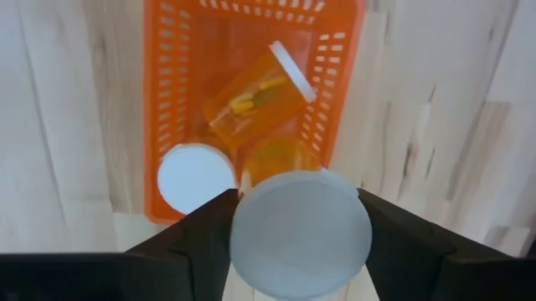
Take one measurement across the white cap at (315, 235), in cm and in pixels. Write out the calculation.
Physical size ≈ 4.4 cm
Edge pixels: (231, 235), (371, 235)
Size in the image = 371 - 231 = 140 px
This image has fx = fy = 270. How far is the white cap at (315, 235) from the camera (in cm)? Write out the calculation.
Depth = focal length × physical size / size in the image = 270 × 4.4 / 140 = 8.5 cm
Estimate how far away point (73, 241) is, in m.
0.250
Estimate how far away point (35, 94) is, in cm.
20.6
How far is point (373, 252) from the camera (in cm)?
8.5
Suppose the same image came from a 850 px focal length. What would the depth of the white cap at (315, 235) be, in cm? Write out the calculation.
Depth = focal length × physical size / size in the image = 850 × 4.4 / 140 = 26.7 cm
